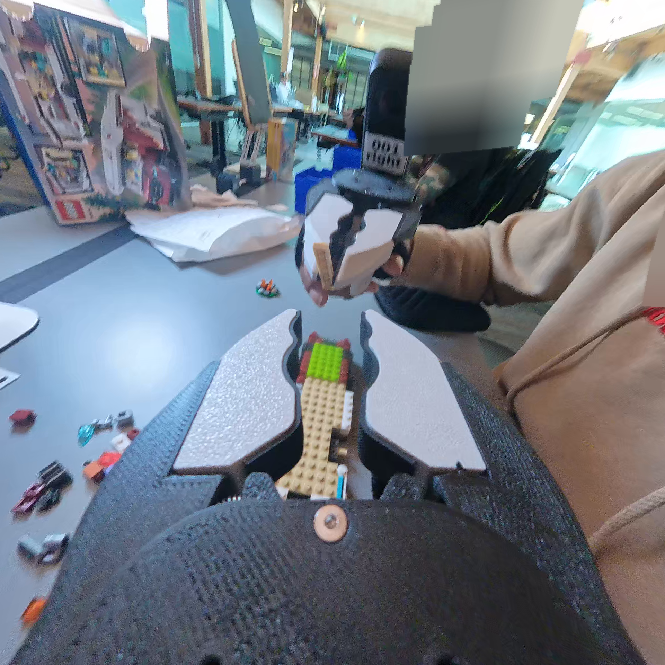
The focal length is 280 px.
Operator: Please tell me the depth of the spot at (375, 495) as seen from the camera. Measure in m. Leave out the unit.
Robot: 0.218
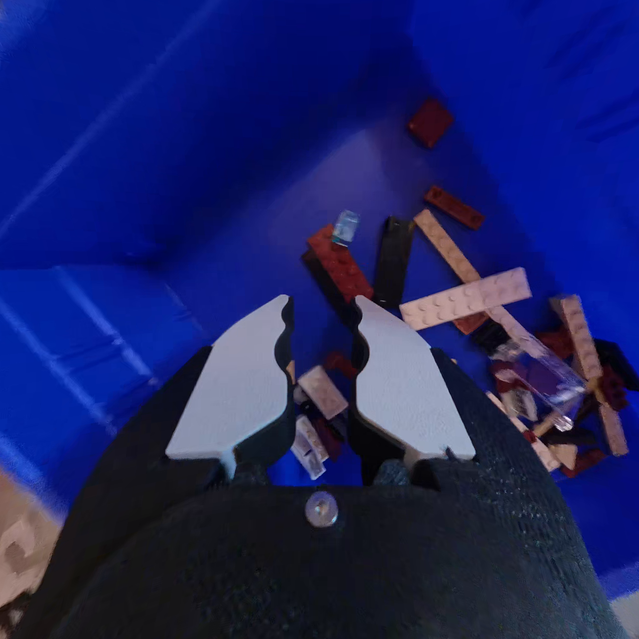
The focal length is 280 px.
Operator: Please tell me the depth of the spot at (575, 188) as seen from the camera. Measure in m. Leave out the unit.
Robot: 0.108
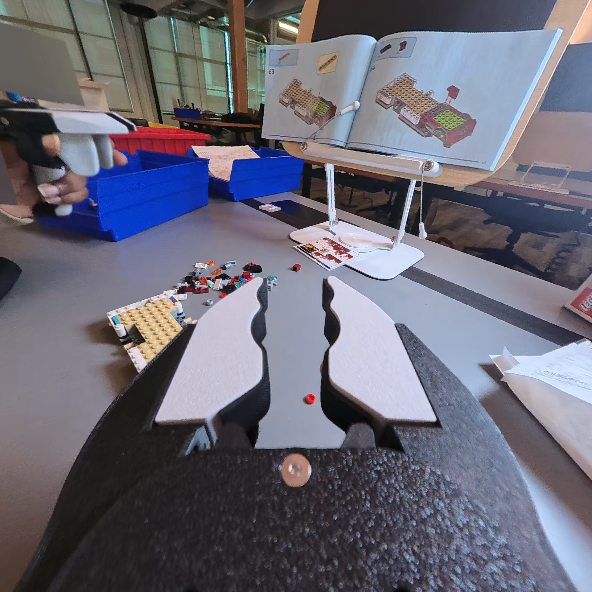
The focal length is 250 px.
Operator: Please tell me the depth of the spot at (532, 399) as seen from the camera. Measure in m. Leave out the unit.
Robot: 0.200
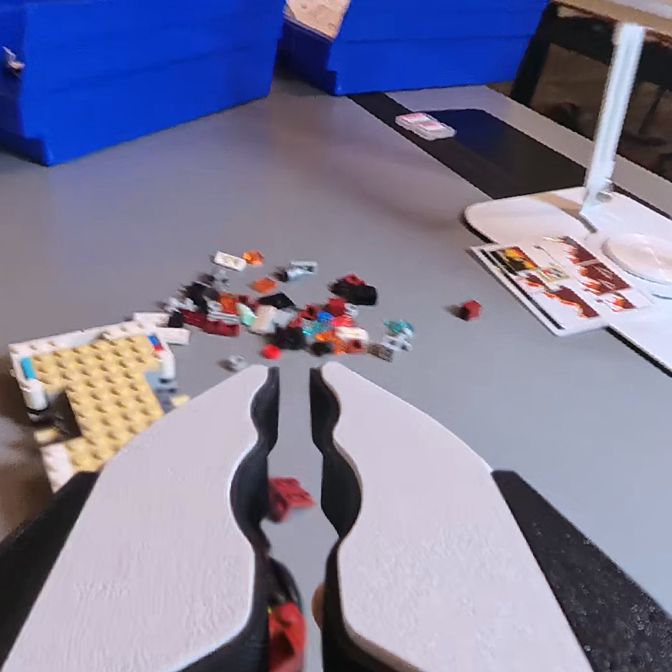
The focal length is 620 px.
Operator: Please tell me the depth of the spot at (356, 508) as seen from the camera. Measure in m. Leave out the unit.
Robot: 0.088
